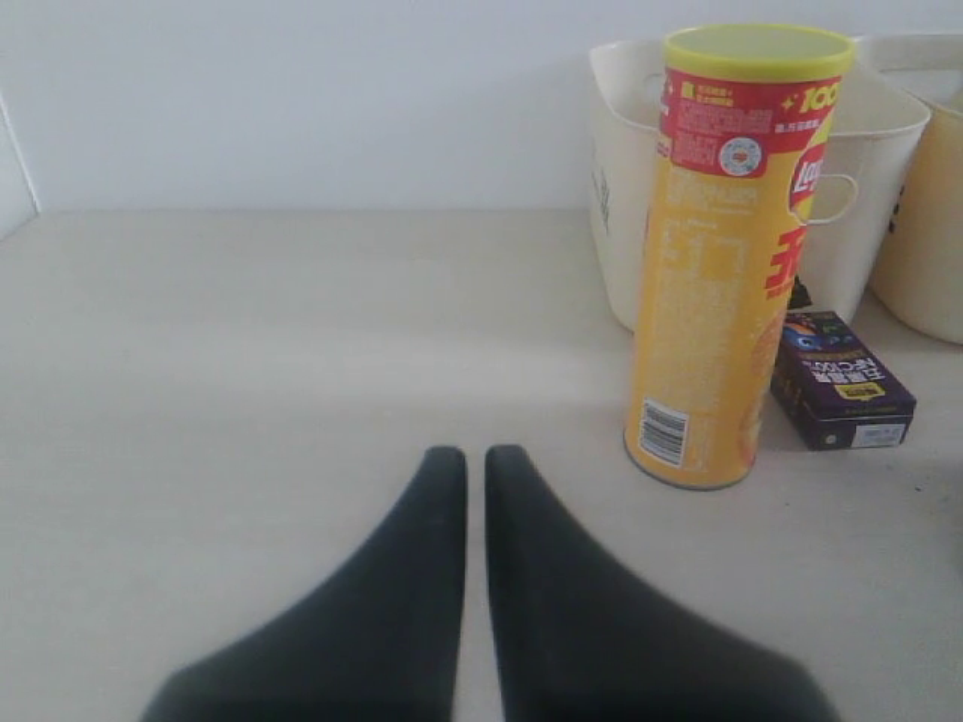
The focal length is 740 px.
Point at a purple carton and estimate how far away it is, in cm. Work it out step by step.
Location: (844, 402)
Endpoints: (795, 425), (870, 353)
Apparent span = √((870 − 795)² + (425 − 353)²) = 104 px
Actual span ≈ 5.6 cm
Distance from the camera = focal length × actual span / apparent span = 740 × 5.6 / 104 = 39.8 cm
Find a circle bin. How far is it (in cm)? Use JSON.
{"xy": [918, 274], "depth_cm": 46.2}
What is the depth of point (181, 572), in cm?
33.3
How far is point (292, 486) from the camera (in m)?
0.378
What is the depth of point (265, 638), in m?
0.063
